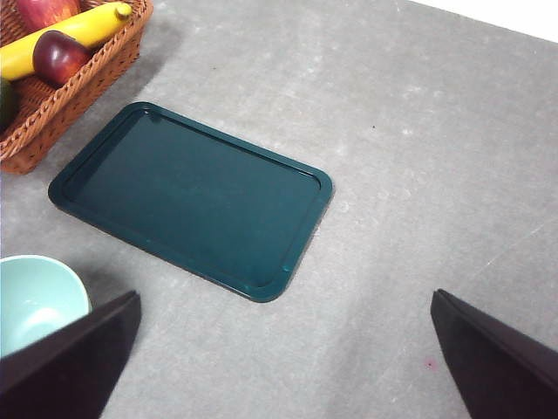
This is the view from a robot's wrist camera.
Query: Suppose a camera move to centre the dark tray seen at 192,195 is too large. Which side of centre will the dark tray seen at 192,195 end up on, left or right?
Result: right
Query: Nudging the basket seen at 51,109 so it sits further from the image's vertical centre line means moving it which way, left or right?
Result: left
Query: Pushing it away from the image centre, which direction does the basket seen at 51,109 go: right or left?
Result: left
